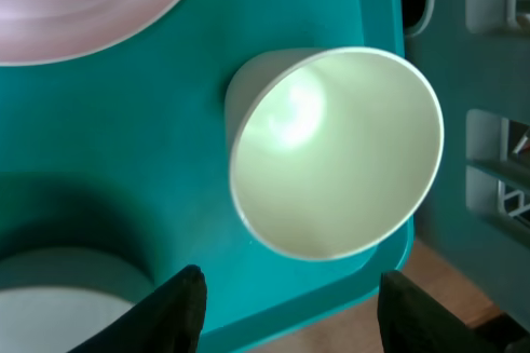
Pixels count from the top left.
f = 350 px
Would taping a card over the left half of the image leave the teal tray at [87, 158] mostly uncovered?
no
Which side should I shove the teal tray at [87, 158] from, left or right, so it slides out of the frame across the closer side edge?
right
